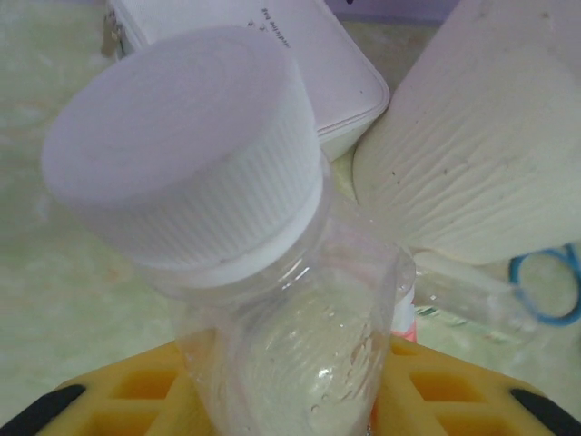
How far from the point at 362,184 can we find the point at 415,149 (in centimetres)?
10.1

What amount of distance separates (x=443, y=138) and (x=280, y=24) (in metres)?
0.209

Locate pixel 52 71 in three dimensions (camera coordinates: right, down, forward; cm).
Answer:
(-24.8, -15.2, 36.7)

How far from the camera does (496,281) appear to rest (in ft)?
1.400

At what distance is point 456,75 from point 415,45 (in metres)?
0.387

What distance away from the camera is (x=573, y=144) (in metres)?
0.213

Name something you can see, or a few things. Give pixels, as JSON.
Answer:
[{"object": "white cap", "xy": [181, 145]}, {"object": "clear plastic bottle", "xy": [300, 344]}]

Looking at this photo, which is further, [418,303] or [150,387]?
[418,303]

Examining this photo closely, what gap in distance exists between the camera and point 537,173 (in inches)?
9.42

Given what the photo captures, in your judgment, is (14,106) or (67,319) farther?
(14,106)

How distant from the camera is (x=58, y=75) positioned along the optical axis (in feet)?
1.205

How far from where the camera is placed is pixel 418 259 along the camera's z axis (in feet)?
1.215

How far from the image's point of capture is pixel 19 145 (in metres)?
0.328

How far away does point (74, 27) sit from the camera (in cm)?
39.6

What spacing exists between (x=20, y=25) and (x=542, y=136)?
495mm

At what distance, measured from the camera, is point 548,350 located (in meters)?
0.432

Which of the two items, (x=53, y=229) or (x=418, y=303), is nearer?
(x=53, y=229)

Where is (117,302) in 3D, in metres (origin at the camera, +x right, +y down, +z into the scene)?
(-0.148, 0.073, 0.304)
